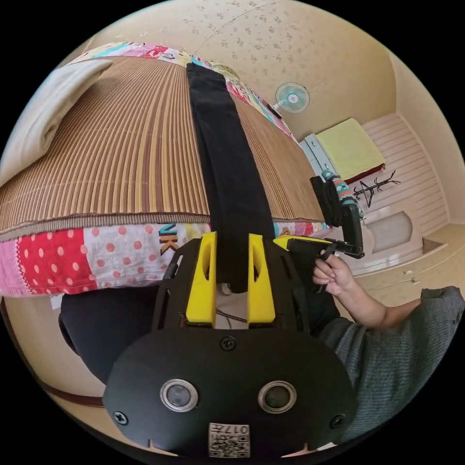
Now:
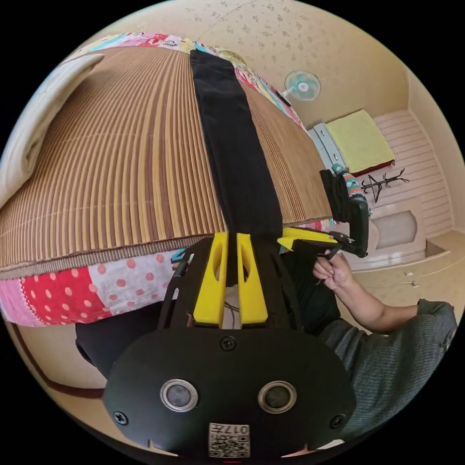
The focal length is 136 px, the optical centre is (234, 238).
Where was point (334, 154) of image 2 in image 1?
[325, 164]
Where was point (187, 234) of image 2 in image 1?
[176, 210]
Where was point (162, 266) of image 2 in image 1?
[151, 236]
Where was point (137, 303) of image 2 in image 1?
[123, 276]
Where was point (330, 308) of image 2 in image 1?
[328, 308]
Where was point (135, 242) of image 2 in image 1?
[128, 211]
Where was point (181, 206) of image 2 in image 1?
[172, 189]
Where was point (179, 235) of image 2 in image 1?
[168, 210]
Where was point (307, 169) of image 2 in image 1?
[297, 176]
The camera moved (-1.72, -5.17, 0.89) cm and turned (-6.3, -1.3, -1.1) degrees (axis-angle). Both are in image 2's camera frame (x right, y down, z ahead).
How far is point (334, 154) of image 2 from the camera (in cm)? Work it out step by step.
Same point in image 1: (325, 164)
Lens distortion: too large to triangulate
Estimated depth: about 158.1 cm
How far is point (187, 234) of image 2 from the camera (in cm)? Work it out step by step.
Same point in image 1: (176, 210)
Lens distortion: small
Without the rotation = (176, 210) rotated by (6.3, 1.3, 1.1) degrees = (179, 193)
Parallax in y = 193 - 234 = -41 px
Pixels from centre = 193 - 238 = -45 px
Depth = (focal length * move down - pixels from centre * move ahead) / parallax = (136 * (-5.17) - (-45) * 0.89) / (-41) = (-703.12 - (-40.05)) / (-41) = -663.07 / (-41) = 16.2 cm
